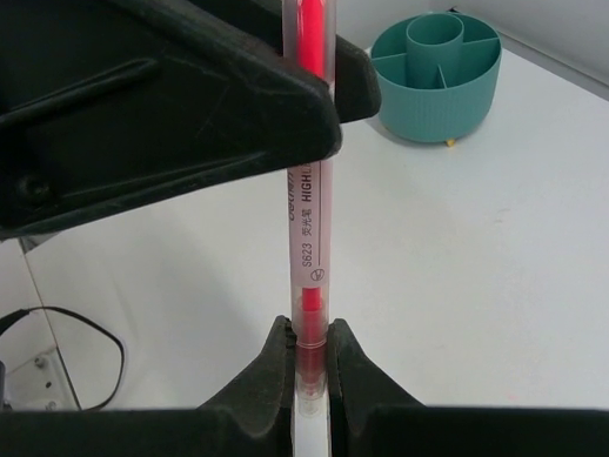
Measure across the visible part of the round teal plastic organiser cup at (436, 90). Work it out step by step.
Physical size ≈ 14.3 cm
Opposite edges: (436, 13), (436, 142)
Size in pixels = 142 - 13 = 129 px
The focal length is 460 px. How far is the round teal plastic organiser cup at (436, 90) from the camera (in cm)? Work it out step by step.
Distance from the camera = focal length × physical size / size in pixels = 460 × 14.3 / 129 = 51.0 cm
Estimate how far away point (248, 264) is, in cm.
51.9
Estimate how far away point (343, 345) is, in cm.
11.5
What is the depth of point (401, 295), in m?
0.468
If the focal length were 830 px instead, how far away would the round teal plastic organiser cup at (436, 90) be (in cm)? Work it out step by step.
Distance from the camera = focal length × physical size / size in pixels = 830 × 14.3 / 129 = 92.0 cm
